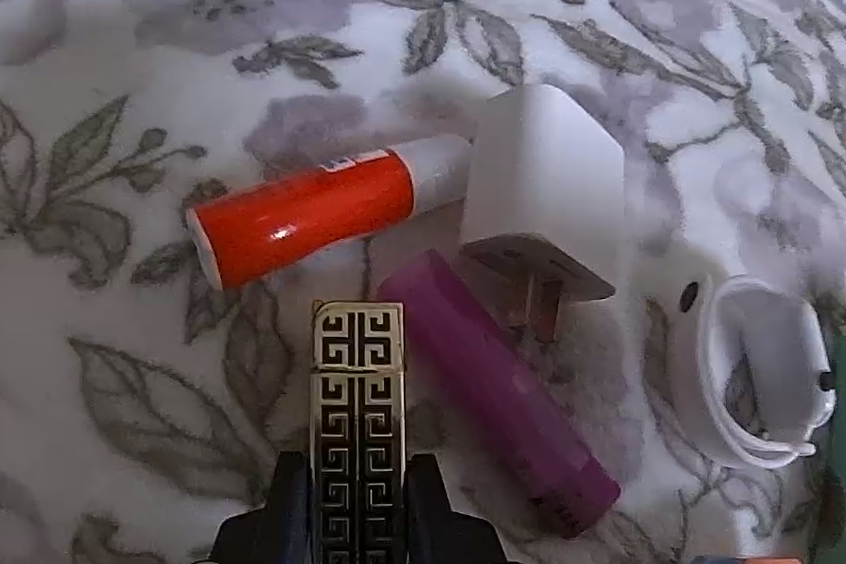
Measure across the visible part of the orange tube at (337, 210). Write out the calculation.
True size ≈ 1.8 cm
Edges: (321, 166), (348, 239)
Size in the image = √((348 - 321)² + (239 - 166)²) = 78 px
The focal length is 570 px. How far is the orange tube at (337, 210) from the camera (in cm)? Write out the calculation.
Distance = focal length · true size / size in the image = 570 · 1.8 / 78 = 13.2 cm
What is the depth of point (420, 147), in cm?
13.7
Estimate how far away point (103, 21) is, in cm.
15.7
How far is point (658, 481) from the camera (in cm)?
13.6
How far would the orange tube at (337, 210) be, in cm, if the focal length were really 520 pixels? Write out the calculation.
Distance = focal length · true size / size in the image = 520 · 1.8 / 78 = 12.0 cm
